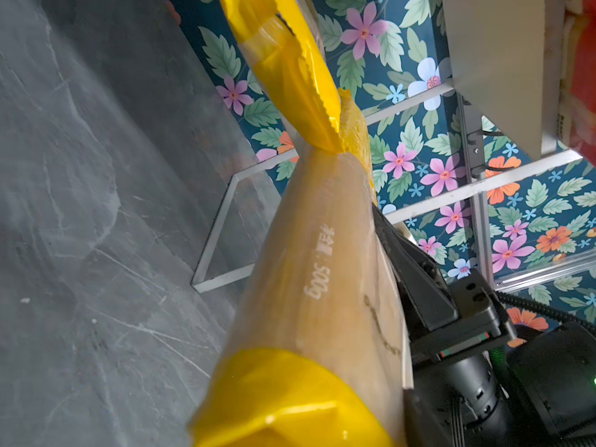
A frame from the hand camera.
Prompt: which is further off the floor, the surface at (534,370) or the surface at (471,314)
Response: The surface at (534,370)

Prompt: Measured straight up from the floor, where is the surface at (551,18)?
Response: 32.7 cm

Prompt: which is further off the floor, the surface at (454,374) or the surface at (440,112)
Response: The surface at (440,112)

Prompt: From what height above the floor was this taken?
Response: 20.6 cm

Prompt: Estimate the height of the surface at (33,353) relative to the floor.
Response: 0.0 cm

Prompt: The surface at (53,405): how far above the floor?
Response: 0.0 cm

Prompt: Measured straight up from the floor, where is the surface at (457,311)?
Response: 22.3 cm

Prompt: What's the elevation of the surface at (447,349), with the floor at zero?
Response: 21.0 cm

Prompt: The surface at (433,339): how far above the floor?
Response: 20.5 cm

